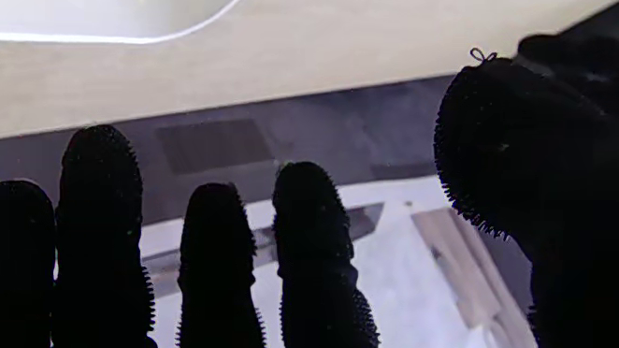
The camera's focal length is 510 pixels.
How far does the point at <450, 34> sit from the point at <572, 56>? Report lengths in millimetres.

approximately 346 mm

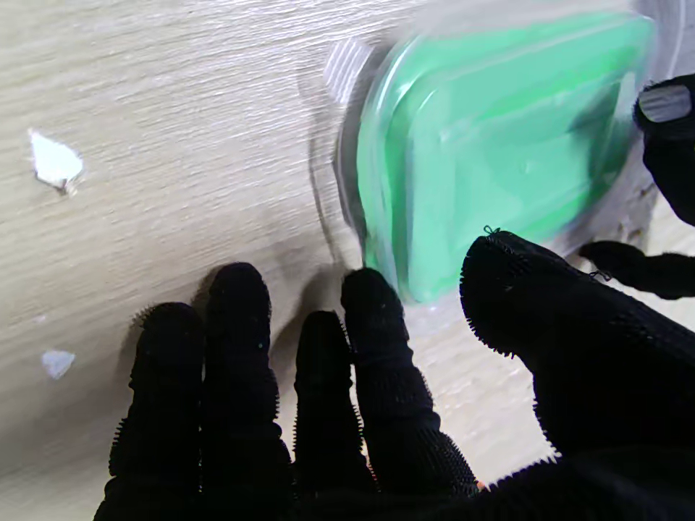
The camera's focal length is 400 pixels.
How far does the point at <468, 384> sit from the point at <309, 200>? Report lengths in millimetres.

approximately 167 mm

